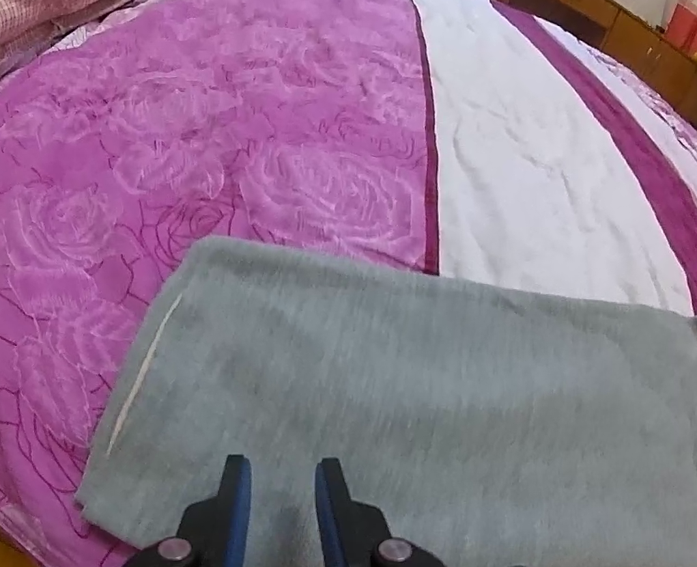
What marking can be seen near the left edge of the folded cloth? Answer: A thin, pale line runs along it near the left edge.
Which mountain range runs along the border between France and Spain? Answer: The Pyrenees run along the border between France and Spain.
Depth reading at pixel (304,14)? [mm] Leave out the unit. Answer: 504
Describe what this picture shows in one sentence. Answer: A gripper with two dark fingers is positioned over a folded grey-green cloth lying on a bed with a purple and white floral cover.
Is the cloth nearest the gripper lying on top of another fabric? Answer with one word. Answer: Yes
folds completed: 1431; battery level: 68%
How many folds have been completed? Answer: 1431 folds
